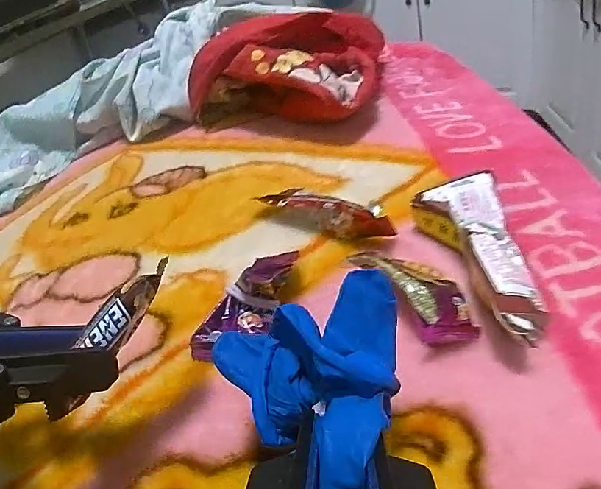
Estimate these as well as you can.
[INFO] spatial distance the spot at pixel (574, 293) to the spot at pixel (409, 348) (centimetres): 10.3
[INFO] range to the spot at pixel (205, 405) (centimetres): 20.9
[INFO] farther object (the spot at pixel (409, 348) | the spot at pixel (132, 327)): spot at pixel (409, 348)
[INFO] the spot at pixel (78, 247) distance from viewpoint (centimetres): 36.7
